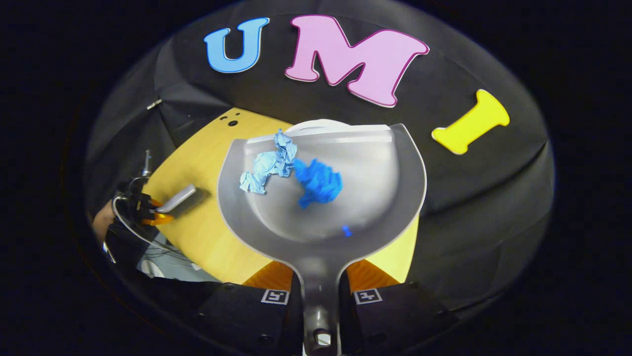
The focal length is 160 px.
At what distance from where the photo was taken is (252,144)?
153mm

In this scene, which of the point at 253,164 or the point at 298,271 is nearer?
the point at 298,271

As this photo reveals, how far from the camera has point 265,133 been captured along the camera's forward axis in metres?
0.619

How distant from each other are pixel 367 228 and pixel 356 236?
1.2 cm

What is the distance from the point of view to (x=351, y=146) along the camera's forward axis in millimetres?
142

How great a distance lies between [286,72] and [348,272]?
20.15 inches

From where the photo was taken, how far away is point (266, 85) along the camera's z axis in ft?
1.372

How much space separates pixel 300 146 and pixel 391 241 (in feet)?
0.393

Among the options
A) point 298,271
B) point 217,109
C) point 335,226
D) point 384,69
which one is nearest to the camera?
point 298,271

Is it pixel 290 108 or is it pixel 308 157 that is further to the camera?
pixel 290 108

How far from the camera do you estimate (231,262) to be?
0.316 m

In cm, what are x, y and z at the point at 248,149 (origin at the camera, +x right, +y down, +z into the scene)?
(-7.4, -4.0, 15.5)

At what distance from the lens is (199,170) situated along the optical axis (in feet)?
1.521

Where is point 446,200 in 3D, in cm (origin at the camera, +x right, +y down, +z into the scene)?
(55.3, 9.0, 50.5)

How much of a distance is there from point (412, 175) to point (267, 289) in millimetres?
137

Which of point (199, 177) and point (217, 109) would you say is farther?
point (217, 109)

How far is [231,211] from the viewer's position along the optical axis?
0.119 m

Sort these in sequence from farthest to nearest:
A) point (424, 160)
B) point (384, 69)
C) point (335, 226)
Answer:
point (424, 160) > point (384, 69) > point (335, 226)

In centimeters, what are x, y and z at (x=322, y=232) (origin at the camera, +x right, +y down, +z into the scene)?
(0.5, 4.7, 12.5)

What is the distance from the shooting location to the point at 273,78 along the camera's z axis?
0.385 m

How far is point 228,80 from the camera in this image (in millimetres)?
427

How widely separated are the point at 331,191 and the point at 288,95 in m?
0.457

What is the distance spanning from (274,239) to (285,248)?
15 mm
